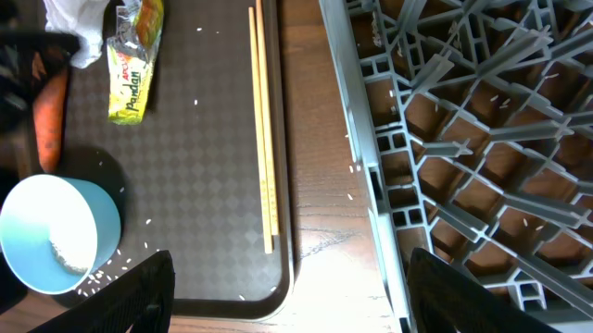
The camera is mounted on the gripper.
**Which gripper side, right or left, should face the snack wrapper for a sideways push, as the camera sees it?
[a] left [b] right**
a

**Which side edge of the frame is the snack wrapper closest to: right or left?
[a] left [b] right**
a

**To push the carrot away from the gripper, which side of it should your hand go on, right or left, as seen from the camera?
[a] left [b] right**
b

